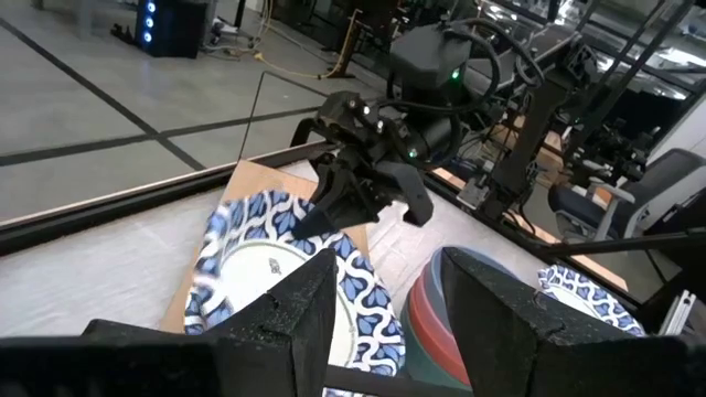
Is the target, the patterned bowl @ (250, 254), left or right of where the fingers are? left
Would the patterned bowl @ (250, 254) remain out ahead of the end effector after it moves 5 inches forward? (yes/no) yes
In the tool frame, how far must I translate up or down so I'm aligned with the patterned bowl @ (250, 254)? 4.0 inches down
